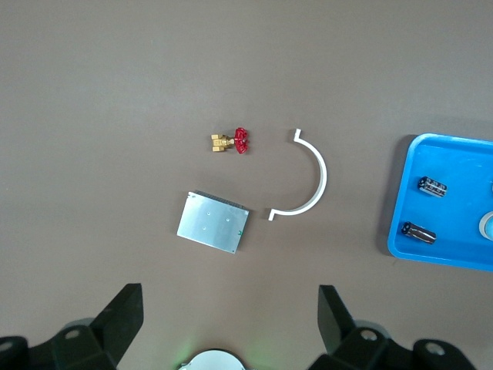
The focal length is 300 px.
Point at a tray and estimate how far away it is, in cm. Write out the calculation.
Pixel: (459, 162)
Opposite edges: (439, 263), (456, 137)
Apparent size = √((456 − 439)² + (263 − 137)²) = 127 px
True size ≈ 26.0 cm
Depth = focal length × true size / apparent size = 300 × 26.0 / 127 = 61.4 cm
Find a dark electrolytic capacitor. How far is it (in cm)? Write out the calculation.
Pixel: (410, 229)
Opposite edges: (403, 226), (435, 240)
Apparent size = √((435 − 403)² + (240 − 226)²) = 35 px
True size ≈ 6.9 cm
Depth = focal length × true size / apparent size = 300 × 6.9 / 35 = 59.1 cm
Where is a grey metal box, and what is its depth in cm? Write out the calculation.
Pixel: (212, 221)
Opposite edges: (183, 211), (242, 231)
Apparent size = √((242 − 183)² + (231 − 211)²) = 62 px
True size ≈ 12.9 cm
Depth = focal length × true size / apparent size = 300 × 12.9 / 62 = 62.4 cm
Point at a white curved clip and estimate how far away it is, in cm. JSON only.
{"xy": [322, 184], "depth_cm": 61.3}
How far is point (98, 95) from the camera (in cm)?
62.4
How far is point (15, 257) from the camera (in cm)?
69.1
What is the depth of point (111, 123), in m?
0.633
